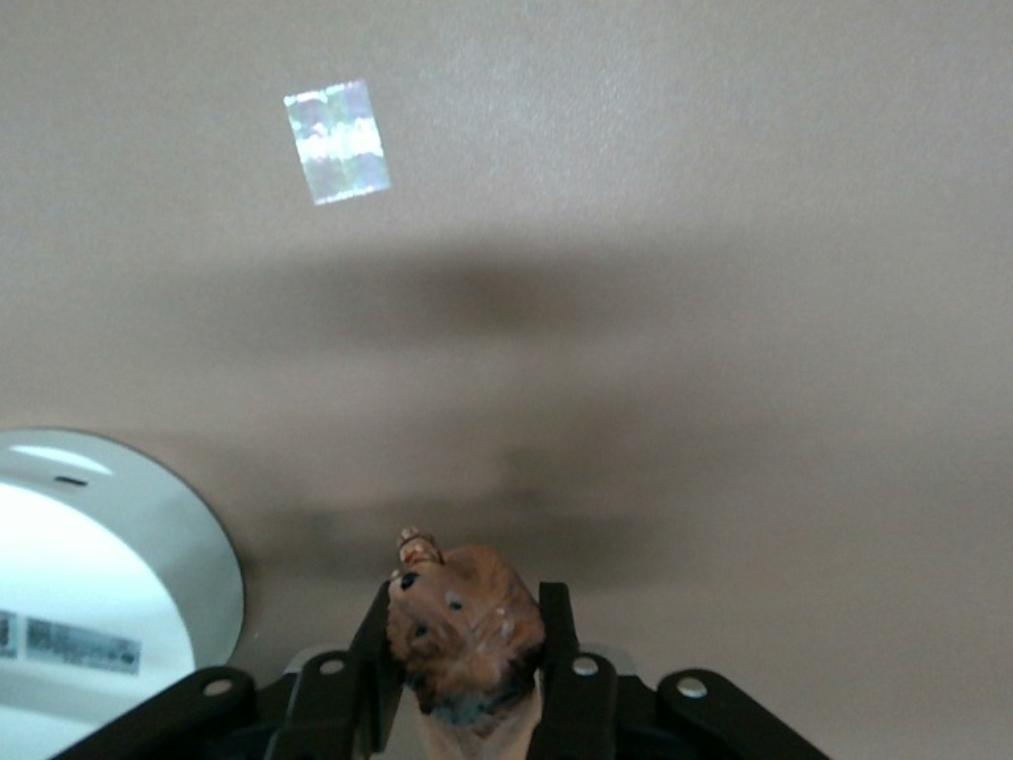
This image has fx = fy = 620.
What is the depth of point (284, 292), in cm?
18.7
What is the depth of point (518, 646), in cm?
13.0
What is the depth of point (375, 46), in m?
0.168
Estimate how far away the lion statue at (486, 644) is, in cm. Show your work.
Actual span: about 3.4 cm
Endpoints: (390, 644), (545, 644)
Span in the image = 545 - 390 = 155 px
Depth = focal length * actual span / span in the image = 620 * 3.4 / 155 = 13.6 cm
